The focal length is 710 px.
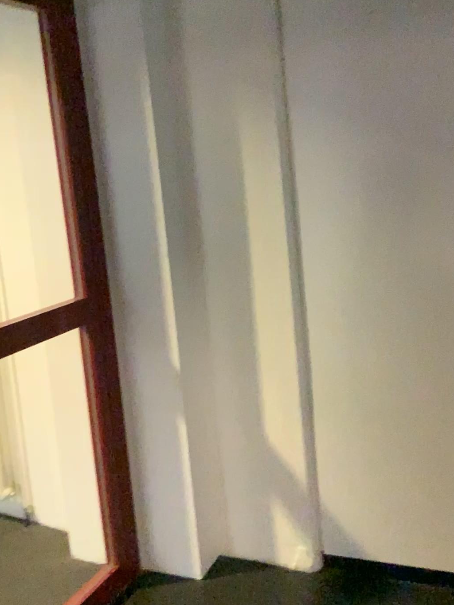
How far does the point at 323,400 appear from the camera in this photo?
2527 mm

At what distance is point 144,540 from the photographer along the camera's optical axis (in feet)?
9.09

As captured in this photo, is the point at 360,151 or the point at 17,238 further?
the point at 17,238

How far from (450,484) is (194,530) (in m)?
0.95

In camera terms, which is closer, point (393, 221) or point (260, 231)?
point (393, 221)

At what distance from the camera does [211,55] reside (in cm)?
240

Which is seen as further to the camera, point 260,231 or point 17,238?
point 17,238

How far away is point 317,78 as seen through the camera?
89.6 inches

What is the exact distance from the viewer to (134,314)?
2580 millimetres

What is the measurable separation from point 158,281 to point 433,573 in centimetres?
140

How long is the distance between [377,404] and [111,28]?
1.57 m

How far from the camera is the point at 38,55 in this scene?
8.10 ft

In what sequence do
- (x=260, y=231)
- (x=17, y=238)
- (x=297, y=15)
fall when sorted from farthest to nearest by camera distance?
(x=17, y=238) > (x=260, y=231) > (x=297, y=15)

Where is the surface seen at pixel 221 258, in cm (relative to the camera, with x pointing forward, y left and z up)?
(254, 2, 16)

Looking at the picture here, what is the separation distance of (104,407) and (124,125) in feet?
3.36

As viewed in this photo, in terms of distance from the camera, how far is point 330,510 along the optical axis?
261 centimetres

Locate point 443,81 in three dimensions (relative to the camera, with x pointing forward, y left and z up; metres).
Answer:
(2.11, -0.67, 0.68)

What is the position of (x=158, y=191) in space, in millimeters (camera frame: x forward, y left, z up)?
(2501, 246, 394)

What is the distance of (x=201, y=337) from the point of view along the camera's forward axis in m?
2.61

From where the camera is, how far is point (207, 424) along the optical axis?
2.69 m

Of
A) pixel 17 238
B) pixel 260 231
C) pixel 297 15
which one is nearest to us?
pixel 297 15

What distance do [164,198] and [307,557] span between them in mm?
1420

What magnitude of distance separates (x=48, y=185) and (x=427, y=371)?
1.50 m
